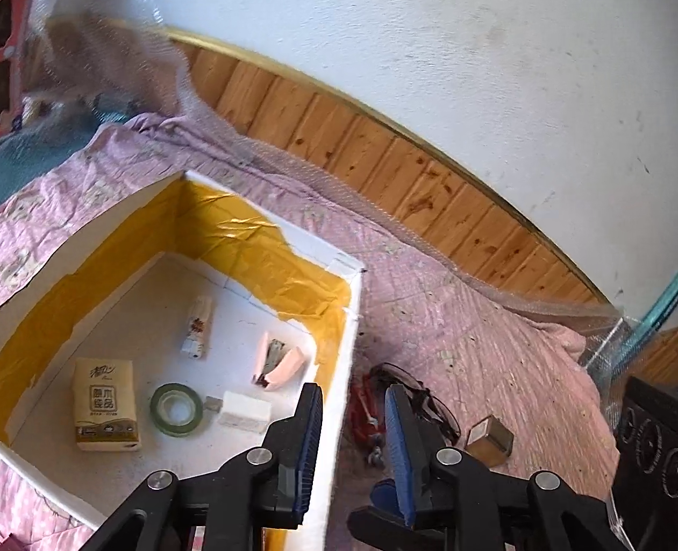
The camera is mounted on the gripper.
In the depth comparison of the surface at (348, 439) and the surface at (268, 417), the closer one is the surface at (268, 417).
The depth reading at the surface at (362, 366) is 16.1 inches.
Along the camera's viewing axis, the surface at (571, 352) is 33.6 inches out.
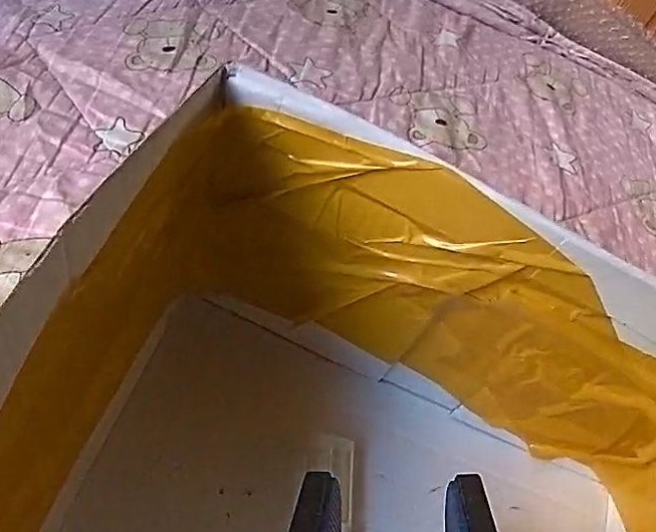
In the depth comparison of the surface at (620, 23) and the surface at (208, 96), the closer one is the surface at (208, 96).
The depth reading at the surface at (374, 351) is 9.5 inches.
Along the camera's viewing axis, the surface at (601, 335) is 7.6 inches out.
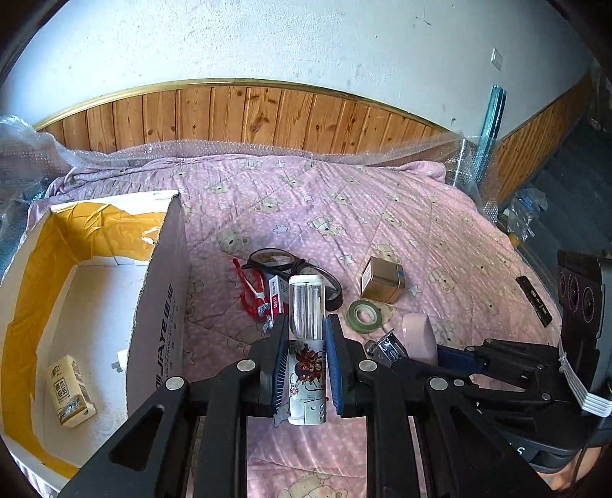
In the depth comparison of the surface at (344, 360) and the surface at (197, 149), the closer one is the surface at (344, 360).
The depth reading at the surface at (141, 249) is 10.7 inches.
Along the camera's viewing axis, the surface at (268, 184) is 20.6 inches out.
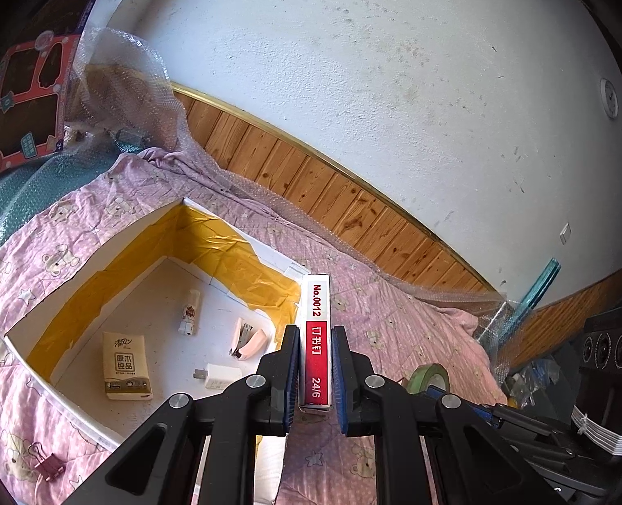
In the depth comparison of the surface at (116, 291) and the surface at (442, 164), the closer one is the surface at (116, 291).
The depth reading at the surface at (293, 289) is 14.9 inches.
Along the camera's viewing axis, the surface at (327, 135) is 25.1 inches out.
